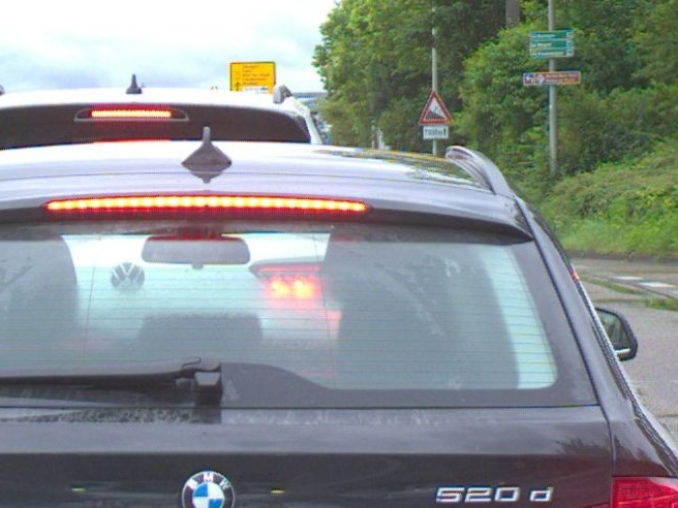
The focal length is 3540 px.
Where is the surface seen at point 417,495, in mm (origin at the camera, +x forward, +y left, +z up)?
(5490, -121, -370)

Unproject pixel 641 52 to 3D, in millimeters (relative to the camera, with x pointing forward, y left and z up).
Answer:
(65017, -5542, 3677)

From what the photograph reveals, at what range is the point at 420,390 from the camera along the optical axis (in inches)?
218

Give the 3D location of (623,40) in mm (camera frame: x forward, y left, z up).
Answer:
(64628, -5183, 3866)

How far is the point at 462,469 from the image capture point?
547cm

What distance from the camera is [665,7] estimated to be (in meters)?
65.2

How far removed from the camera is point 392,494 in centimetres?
553

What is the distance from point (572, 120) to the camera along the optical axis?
66.1m

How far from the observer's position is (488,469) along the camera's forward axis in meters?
5.48

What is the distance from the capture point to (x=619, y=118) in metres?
60.9

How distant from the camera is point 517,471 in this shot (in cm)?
547

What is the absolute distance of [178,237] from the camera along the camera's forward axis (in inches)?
232
